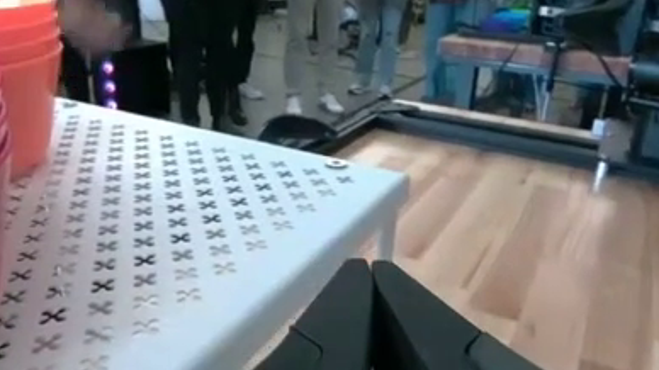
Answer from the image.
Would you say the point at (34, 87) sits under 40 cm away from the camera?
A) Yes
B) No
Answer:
A
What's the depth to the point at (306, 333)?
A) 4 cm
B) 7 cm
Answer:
B
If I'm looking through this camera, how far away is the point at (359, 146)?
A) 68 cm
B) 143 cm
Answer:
A
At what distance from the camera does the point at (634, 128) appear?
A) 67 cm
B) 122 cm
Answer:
A
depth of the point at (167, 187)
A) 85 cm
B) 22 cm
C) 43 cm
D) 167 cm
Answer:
B
